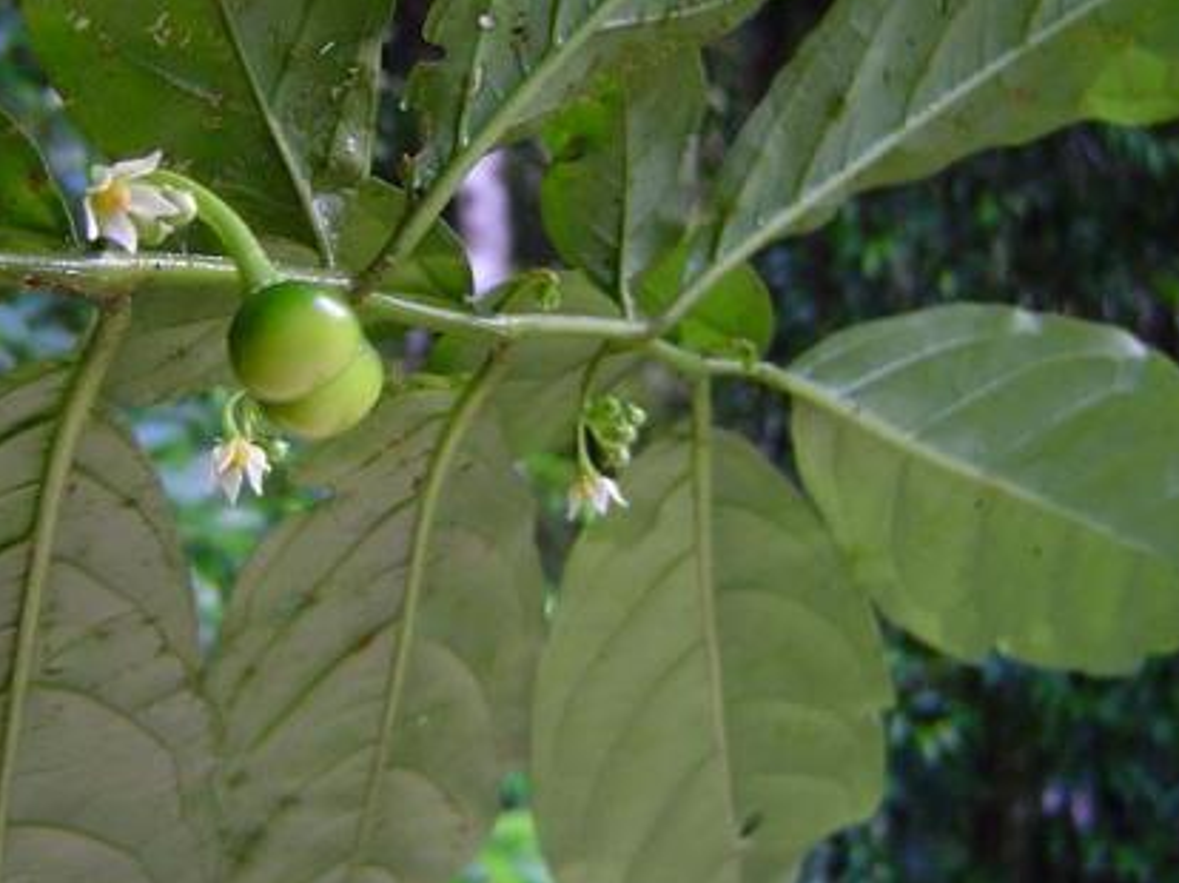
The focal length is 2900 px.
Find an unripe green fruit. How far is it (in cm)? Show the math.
Position in the image: (291, 340)
Edge pixels: (234, 366), (354, 314)
Span in the image = √((354 − 234)² + (366 − 314)²) = 131 px
True span ≈ 1.1 cm
Depth = focal length × true span ÷ span in the image = 2900 × 1.1 ÷ 131 = 24.4 cm
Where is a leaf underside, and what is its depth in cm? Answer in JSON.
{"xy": [704, 713], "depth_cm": 33.6}
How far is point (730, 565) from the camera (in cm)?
32.8
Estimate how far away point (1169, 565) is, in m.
0.329
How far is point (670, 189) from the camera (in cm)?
29.5
